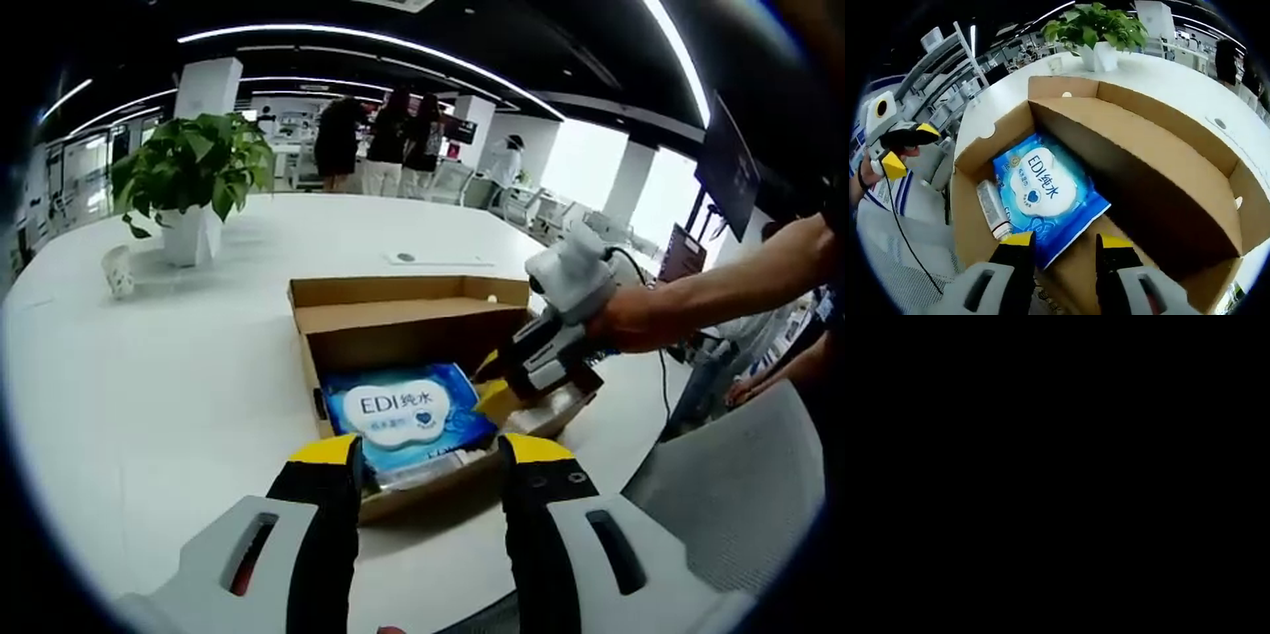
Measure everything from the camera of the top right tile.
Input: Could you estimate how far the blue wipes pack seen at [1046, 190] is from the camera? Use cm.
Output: 16.0 cm
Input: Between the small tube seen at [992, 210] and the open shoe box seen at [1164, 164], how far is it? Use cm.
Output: 19.1 cm
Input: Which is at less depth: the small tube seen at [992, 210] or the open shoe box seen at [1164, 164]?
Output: the open shoe box
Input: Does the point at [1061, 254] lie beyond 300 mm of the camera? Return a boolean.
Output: false
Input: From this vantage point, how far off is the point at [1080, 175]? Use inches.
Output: 6.2 in
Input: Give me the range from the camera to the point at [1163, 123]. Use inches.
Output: 6.7 in
